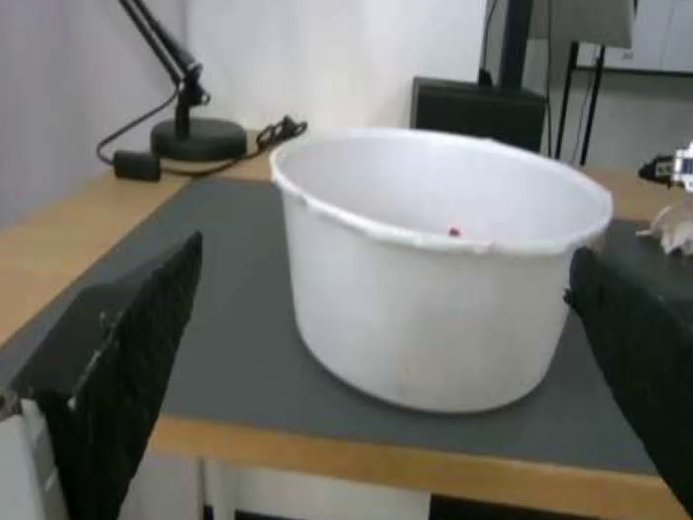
Is the bowl located at x=437, y=272 farther from the camera than the surface at x=241, y=479, or is it the other way around? Tell me briefly. The surface at x=241, y=479 is the more distant one.
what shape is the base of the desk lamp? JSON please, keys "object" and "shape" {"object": "desk lamp base", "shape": "round disc"}
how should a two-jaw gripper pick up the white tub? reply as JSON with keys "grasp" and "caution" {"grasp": "pinch the rim or side wall with one jaw inside and one outside", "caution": "lift slowly and keep it level so nothing inside tips out"}
Now find how far the surface at x=80, y=498 is from the bowl located at x=437, y=272. (in cm) Tell me briefly. Around 19.3 cm, point to point.
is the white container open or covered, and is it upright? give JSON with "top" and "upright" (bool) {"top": "open", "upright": true}
Of the surface at x=454, y=10 and the surface at x=216, y=294, which has the smaller depth? Tell me briefly. The nearer one is the surface at x=216, y=294.
